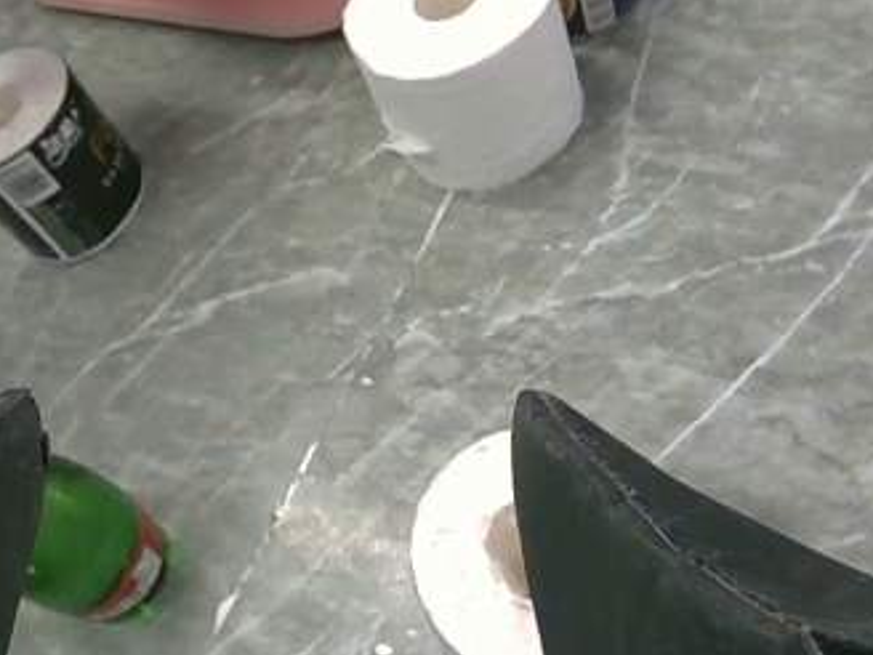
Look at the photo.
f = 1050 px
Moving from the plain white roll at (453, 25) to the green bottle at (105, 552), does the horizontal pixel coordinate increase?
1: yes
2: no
2

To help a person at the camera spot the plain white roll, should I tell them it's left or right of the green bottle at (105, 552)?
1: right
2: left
1

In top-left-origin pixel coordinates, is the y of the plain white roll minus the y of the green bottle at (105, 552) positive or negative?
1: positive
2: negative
2

